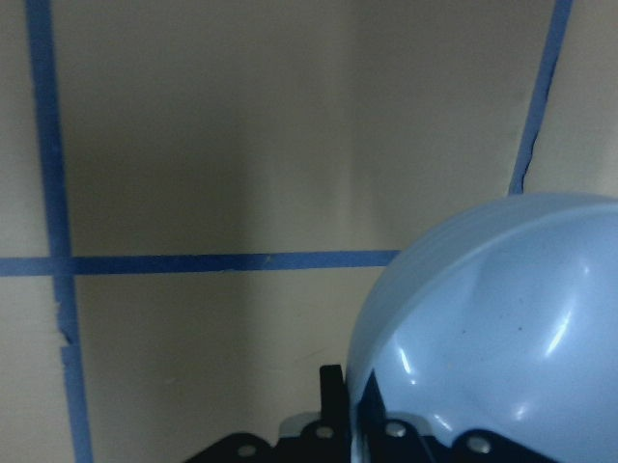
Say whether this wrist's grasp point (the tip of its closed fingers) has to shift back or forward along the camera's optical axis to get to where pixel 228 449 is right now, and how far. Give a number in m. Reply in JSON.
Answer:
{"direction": "back", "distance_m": 0.056}

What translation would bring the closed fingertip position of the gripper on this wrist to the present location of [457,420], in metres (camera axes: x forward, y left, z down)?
(0.021, -0.046, 0.018)

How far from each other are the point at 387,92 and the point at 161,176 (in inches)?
4.60

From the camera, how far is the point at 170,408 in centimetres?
26.0

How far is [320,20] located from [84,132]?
11.7 cm

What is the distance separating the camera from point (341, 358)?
272 mm

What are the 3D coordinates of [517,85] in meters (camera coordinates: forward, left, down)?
(0.233, -0.107, -0.077)

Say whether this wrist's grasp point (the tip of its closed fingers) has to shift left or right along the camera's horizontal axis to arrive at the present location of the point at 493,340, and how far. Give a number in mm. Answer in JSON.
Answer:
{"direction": "right", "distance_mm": 61}

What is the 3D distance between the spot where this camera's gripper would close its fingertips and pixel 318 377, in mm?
118

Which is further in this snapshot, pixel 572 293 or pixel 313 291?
pixel 313 291

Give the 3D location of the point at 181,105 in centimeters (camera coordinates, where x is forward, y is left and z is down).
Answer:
(20.4, 5.9, -5.8)

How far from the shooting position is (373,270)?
0.26 metres

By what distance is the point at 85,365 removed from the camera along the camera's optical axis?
240 millimetres

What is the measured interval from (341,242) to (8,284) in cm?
16.7

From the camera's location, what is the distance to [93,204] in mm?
211

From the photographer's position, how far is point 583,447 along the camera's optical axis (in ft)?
0.56

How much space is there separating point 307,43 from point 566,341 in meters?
0.17

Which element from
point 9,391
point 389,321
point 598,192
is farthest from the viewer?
point 598,192

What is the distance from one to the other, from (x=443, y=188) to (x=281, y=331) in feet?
0.40

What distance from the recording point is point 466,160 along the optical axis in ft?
0.79

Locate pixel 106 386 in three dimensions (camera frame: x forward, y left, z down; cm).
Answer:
(24.7, 11.3, 8.5)

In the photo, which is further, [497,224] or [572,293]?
[572,293]

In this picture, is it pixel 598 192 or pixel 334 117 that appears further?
pixel 598 192

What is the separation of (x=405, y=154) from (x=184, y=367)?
168 mm

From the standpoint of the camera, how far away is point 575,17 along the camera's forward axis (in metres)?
0.23

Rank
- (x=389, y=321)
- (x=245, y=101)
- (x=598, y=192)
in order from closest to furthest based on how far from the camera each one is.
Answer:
1. (x=389, y=321)
2. (x=245, y=101)
3. (x=598, y=192)

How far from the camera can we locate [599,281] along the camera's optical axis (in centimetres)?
16.6
